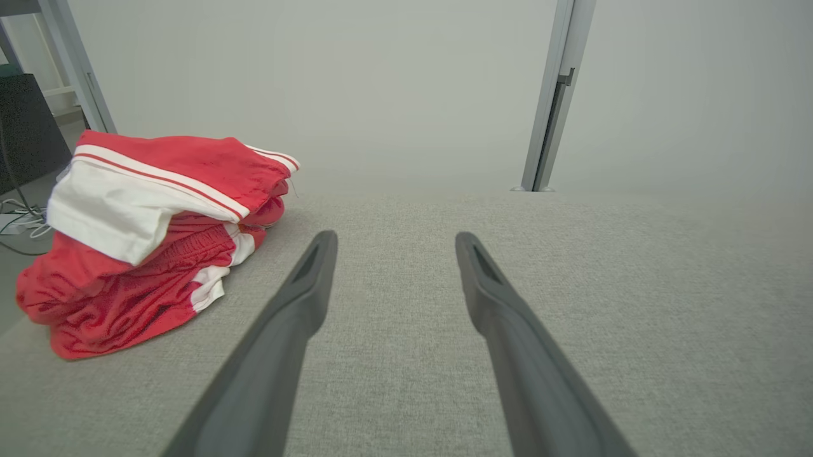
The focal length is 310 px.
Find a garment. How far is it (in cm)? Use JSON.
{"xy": [152, 235], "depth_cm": 20.9}
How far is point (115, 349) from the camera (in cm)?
21.7
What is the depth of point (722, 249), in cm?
30.7
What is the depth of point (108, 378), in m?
0.20
